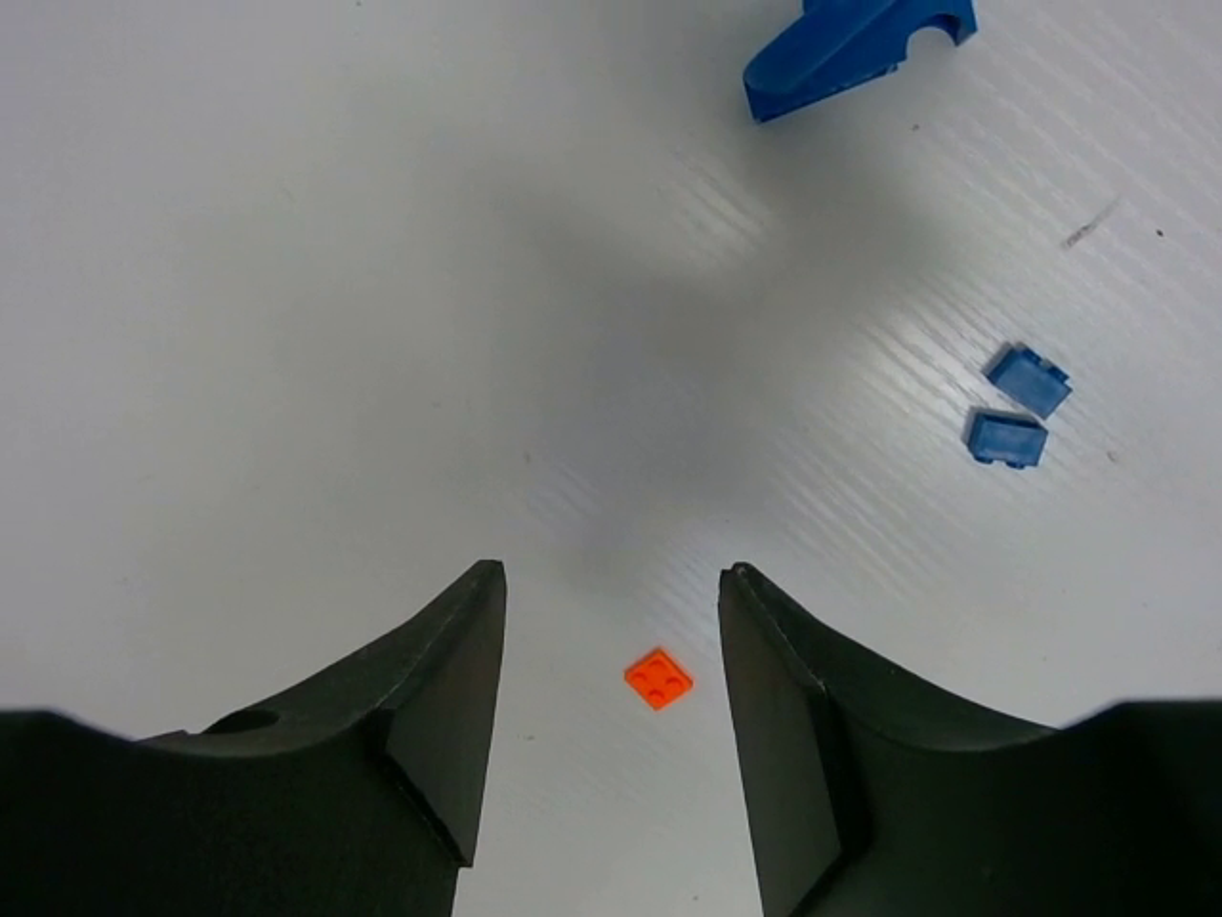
Give me the longest visible dimension of the blue lego at (1037,383). In mm, please.
Answer: 18 mm
Estimate the distance between the camera and the blue lego at (1037,383). In mm, please.
Answer: 182 mm
Tell me how far into the scene the small orange lego at (655,677) sits, measured from the camera. In mm, please.
Answer: 239 mm
Any idea how far the blue lego at (1037,383) is from the small orange lego at (655,677), in mm?
Answer: 139 mm
